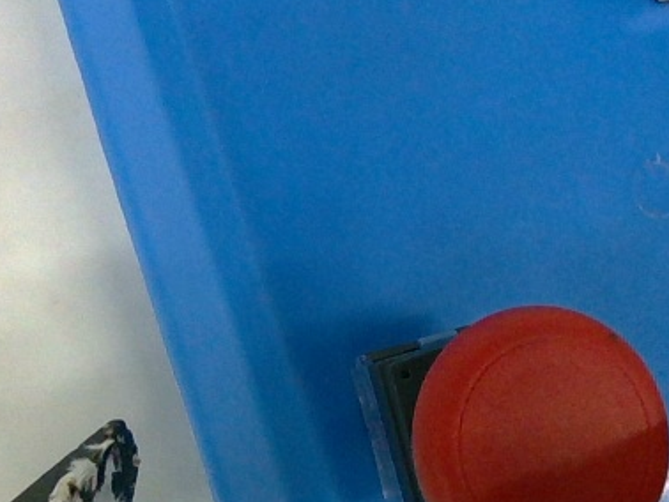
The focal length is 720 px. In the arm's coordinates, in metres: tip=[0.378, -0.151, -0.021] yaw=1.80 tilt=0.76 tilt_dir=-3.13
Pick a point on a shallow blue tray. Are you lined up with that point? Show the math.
Shallow blue tray: at (108, 108)
Going straight down, the gripper lands at: (437, 449)
Gap right in the picture ≈ -0.053 m
Gap up in the picture ≈ 0.067 m
Picture right, in the arm's axes = (cos(yaw), sin(yaw)) = (cos(1.80), sin(1.80)) = (-0.227, 0.974)
Picture up, in the arm's axes = (-sin(yaw), cos(yaw)) = (-0.974, -0.227)
Move = gap right · picture right + gap up · picture up = -0.053 · (-0.227, 0.974) + 0.067 · (-0.974, -0.227) = (-0.053, -0.067) m
New position = tip + move = (0.378, -0.151) + (-0.053, -0.067) = (0.325, -0.218) m
Distance to move = √((-0.053)² + (-0.067)²) = 0.085 m
Lined up (within 0.02 m)? 0.085 ≥ 0.02, so no
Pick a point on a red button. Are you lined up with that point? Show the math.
Red button: at (540, 439)
Going straight down, the gripper lands at: (437, 449)
Gap right in the picture ≈ 0.014 m
Gap up in the picture ≈ 0.001 m
Picture right, in the arm's axes = (cos(yaw), sin(yaw)) = (cos(1.80), sin(1.80)) = (-0.227, 0.974)
Picture up, in the arm's axes = (-sin(yaw), cos(yaw)) = (-0.974, -0.227)
Move = gap right · picture right + gap up · picture up = 0.014 · (-0.227, 0.974) + 0.001 · (-0.974, -0.227) = (-0.004, 0.013) m
New position = tip + move = (0.378, -0.151) + (-0.004, 0.013) = (0.374, -0.138) m
Distance to move = √((-0.004)² + 0.013²) = 0.014 m
Lined up (within 0.02 m)? 0.014 < 0.02, so yes
